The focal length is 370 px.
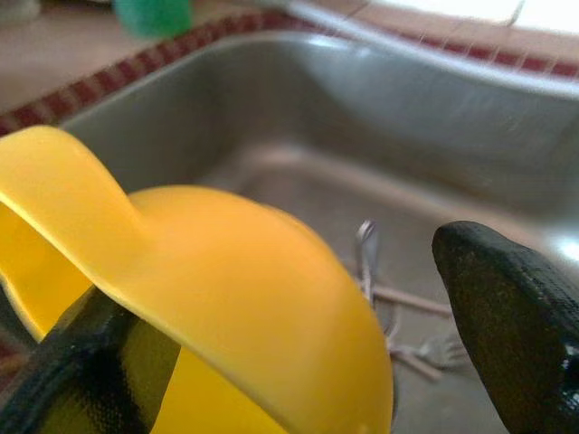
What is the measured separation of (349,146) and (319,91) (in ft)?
0.203

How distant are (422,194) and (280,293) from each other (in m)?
0.319

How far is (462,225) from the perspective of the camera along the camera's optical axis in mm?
90

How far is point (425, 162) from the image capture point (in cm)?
34.3

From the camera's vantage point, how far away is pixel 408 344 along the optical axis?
0.273 meters

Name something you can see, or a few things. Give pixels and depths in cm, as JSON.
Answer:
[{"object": "cup", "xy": [245, 299], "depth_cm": 6.8}]

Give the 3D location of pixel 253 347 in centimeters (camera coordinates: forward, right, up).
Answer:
(6.3, -0.6, -2.3)

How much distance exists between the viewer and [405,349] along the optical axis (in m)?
0.269

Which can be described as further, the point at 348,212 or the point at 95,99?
the point at 348,212

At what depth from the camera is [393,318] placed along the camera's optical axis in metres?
0.289

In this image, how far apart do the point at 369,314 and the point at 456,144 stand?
0.264 m

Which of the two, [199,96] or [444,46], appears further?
[199,96]

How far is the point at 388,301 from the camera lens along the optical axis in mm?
300

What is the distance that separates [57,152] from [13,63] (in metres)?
0.277

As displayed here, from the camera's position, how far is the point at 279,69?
1.141 ft

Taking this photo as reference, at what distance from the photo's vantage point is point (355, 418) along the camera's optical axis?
0.250ft

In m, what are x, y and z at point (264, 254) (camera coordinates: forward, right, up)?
(0.079, -0.005, -0.009)

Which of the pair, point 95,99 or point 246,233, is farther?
point 95,99
